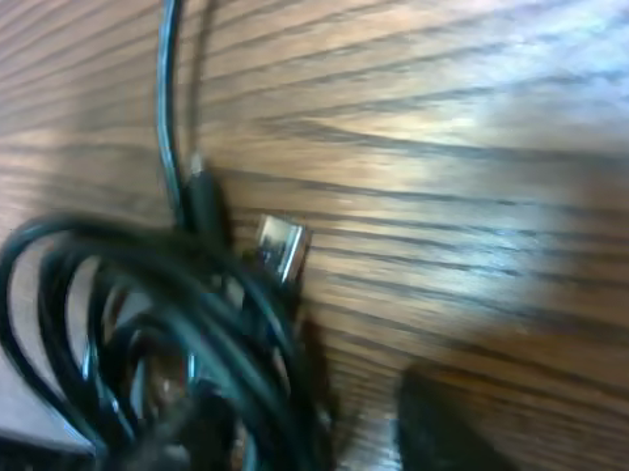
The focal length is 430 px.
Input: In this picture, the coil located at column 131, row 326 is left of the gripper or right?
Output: Left
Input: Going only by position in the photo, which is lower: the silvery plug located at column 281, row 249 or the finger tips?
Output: The finger tips
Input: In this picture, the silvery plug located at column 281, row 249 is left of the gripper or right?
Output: Left
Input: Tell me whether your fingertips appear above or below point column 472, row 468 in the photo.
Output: Above
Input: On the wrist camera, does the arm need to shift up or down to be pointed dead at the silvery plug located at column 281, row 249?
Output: Up
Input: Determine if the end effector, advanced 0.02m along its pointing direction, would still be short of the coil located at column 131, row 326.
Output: Yes
